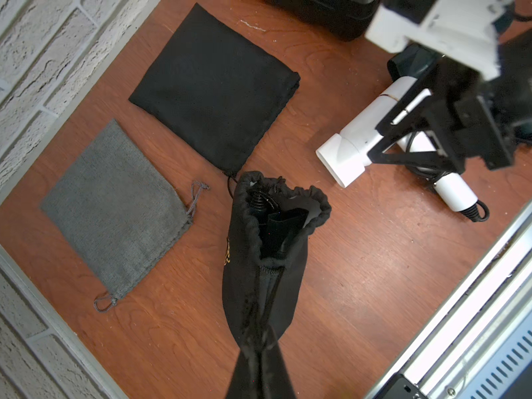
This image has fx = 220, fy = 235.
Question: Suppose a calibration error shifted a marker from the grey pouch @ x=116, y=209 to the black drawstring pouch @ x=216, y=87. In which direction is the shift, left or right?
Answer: right

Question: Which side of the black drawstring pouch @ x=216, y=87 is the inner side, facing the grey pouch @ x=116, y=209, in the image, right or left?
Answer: left

